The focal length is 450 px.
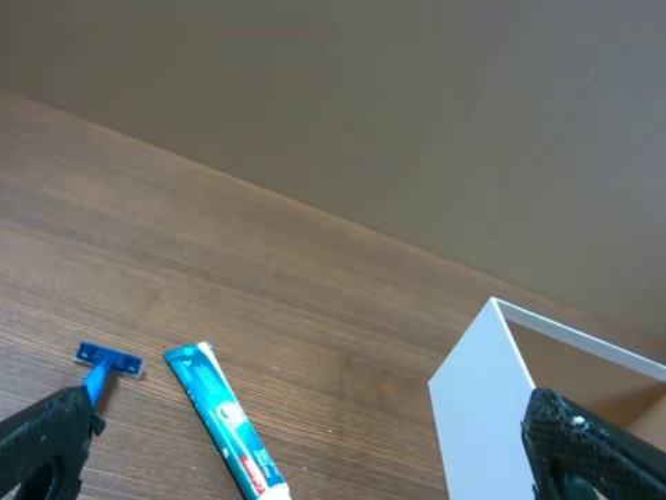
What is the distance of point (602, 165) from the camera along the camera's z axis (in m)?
0.589

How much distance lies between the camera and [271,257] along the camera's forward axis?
0.472m

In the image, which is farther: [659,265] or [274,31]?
[659,265]

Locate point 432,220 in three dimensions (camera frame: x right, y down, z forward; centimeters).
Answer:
(13.7, -4.2, 63.5)

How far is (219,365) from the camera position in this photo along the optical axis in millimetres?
322

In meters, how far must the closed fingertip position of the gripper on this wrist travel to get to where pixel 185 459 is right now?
0.198

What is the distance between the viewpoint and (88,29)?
516 millimetres

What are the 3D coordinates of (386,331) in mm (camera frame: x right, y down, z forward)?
(52, 80, 448)

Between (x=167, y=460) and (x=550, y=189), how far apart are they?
559 millimetres

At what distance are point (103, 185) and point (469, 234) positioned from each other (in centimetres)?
47.3

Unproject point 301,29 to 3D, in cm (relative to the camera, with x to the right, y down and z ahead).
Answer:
(-3.6, -25.2, 51.3)

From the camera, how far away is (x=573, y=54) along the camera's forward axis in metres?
0.521

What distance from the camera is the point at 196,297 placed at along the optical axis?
37.3 centimetres

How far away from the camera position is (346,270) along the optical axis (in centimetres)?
51.8

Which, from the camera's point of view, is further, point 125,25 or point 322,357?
point 125,25

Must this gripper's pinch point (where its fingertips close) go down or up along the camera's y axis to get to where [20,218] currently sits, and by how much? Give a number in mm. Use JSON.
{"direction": "up", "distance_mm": 60}

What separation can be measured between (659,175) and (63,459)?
2.320 feet

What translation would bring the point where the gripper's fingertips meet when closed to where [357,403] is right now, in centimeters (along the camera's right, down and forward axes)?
(2.4, 8.5, 25.4)

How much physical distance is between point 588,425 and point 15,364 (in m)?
0.297

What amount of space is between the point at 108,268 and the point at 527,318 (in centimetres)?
34.0

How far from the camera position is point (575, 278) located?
0.680m

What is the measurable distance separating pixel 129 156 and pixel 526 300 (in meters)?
0.568

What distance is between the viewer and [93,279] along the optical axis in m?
0.342

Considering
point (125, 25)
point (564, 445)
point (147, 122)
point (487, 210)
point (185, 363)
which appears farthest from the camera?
point (487, 210)

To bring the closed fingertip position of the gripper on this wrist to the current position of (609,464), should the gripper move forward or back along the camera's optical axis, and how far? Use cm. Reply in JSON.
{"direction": "back", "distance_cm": 2.4}

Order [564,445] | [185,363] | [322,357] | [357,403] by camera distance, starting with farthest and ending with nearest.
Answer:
[322,357]
[357,403]
[185,363]
[564,445]

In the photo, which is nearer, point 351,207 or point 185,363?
point 185,363
